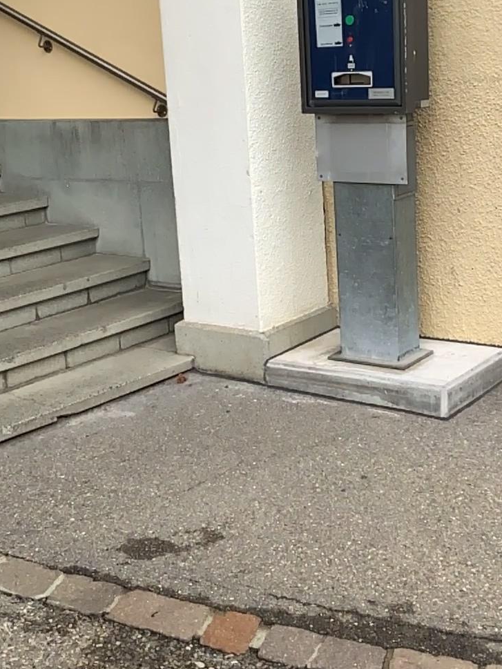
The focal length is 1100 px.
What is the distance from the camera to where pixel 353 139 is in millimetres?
4079

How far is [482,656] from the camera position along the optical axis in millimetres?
2643

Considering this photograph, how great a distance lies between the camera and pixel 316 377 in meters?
4.43

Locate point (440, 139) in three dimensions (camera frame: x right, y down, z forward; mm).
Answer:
(765, -786, 4370)

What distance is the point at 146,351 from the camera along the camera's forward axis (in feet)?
15.4

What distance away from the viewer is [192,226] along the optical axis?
450 centimetres

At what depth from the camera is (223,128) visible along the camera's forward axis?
4.31 meters

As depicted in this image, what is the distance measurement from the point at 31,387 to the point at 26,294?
2.41 ft

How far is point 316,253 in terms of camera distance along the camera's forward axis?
478 cm

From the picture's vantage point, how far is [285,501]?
345cm

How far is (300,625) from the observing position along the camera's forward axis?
2.81 meters

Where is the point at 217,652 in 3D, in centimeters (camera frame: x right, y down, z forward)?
(-8, 77, 274)

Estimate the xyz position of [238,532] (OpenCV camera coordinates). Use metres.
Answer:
(-0.03, 0.58, 3.27)
